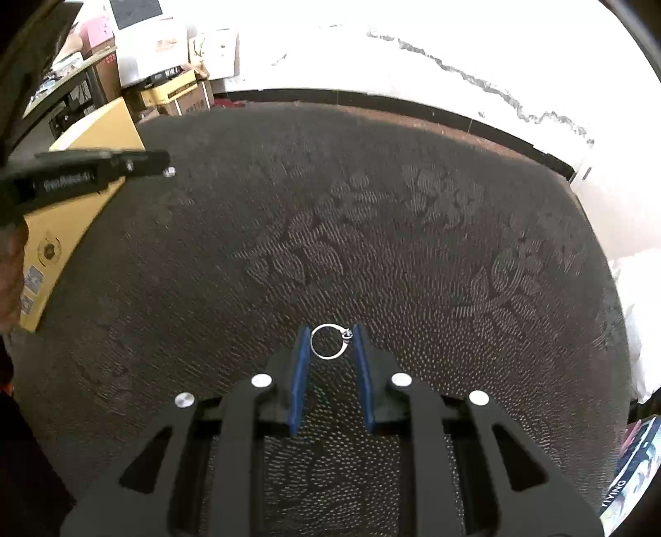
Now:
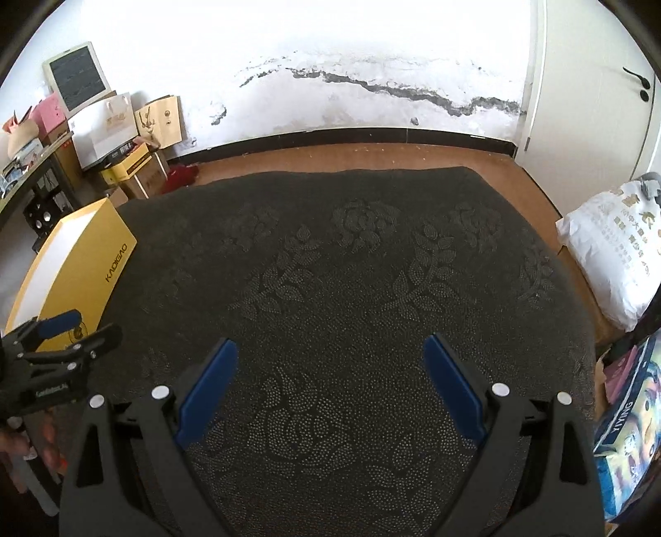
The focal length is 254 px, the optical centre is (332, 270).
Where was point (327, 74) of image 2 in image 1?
[402, 41]
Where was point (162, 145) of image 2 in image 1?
[211, 76]
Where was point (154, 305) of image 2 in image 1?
[139, 231]
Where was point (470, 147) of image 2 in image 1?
[530, 157]
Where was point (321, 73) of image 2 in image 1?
[396, 39]
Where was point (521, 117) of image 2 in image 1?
[587, 145]
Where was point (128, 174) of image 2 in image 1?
[168, 98]
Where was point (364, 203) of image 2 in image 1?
[442, 166]
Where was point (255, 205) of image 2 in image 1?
[301, 135]
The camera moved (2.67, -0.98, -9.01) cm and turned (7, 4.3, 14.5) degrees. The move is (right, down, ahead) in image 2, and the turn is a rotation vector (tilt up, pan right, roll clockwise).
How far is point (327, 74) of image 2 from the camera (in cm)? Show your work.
In image 1: (402, 41)
Lens distortion: too large to triangulate
Depth ≈ 109.6 cm
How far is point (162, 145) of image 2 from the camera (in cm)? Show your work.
In image 1: (211, 76)
Lens distortion: too large to triangulate
Depth ≈ 119.6 cm
